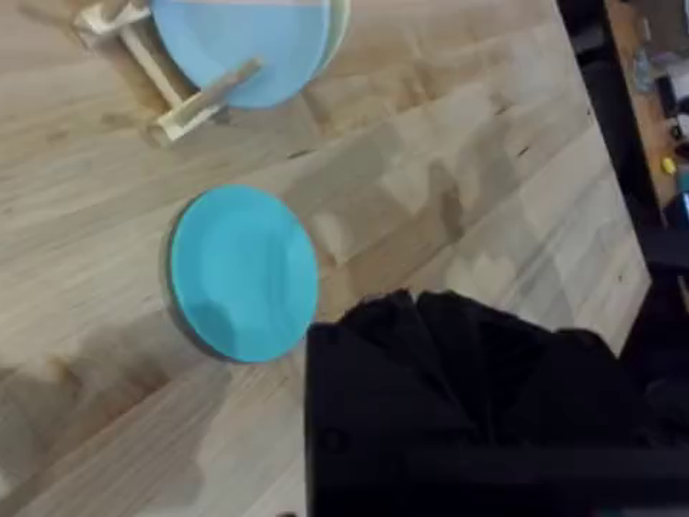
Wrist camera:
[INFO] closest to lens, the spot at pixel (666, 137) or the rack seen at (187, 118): the rack seen at (187, 118)
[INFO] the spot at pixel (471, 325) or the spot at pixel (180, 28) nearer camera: the spot at pixel (471, 325)
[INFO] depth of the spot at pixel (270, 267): 35 centimetres
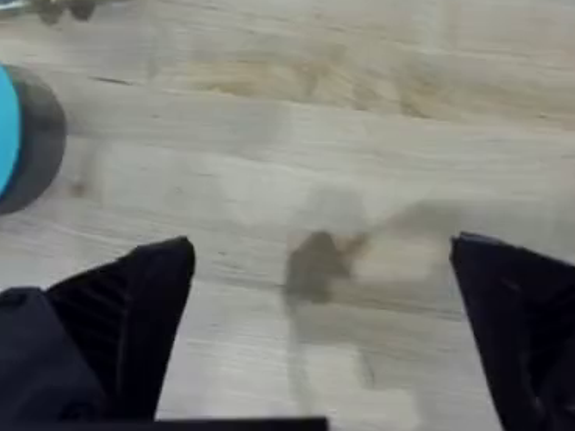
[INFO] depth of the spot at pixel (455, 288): 39 centimetres
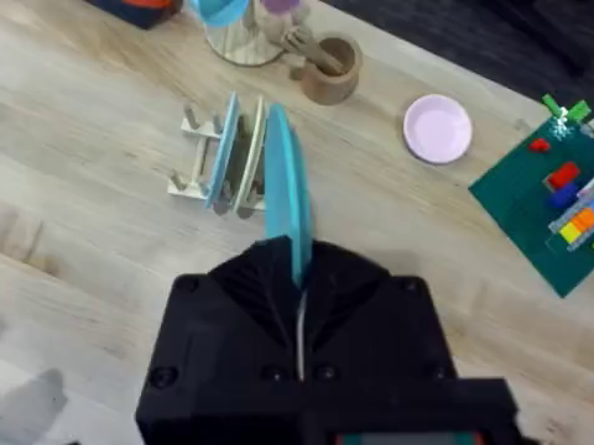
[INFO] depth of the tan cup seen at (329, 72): 48 centimetres
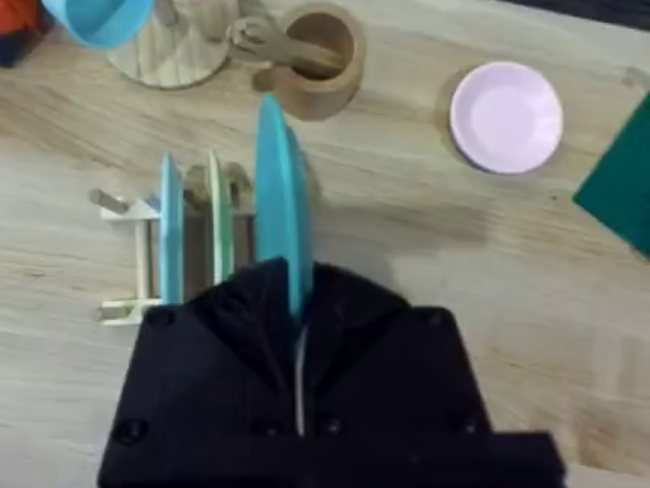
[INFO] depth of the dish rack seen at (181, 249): 26 centimetres
